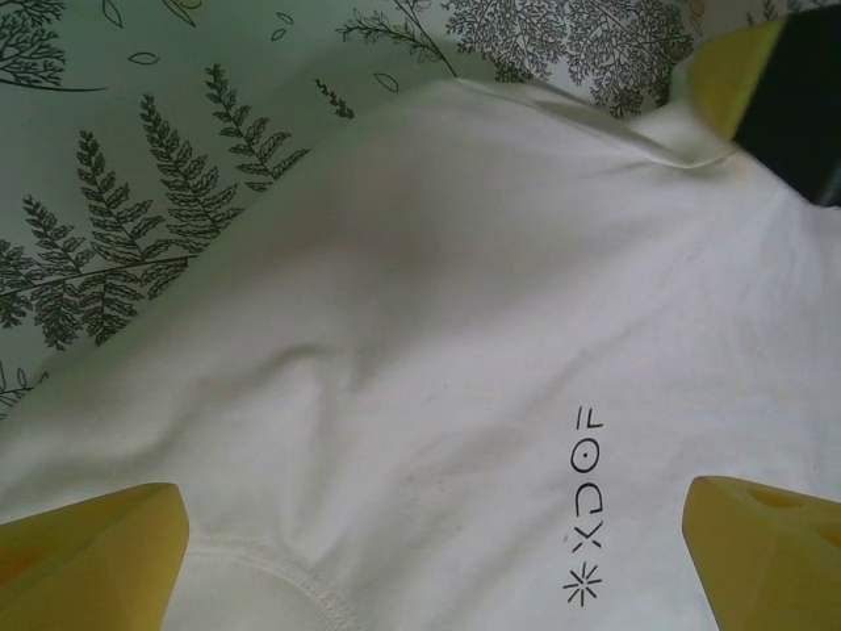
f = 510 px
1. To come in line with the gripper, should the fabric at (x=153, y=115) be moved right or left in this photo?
Right
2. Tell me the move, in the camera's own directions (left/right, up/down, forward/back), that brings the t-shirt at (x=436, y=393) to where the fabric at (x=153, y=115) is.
7.5 cm to the left, then 7.7 cm up, then 2.8 cm back
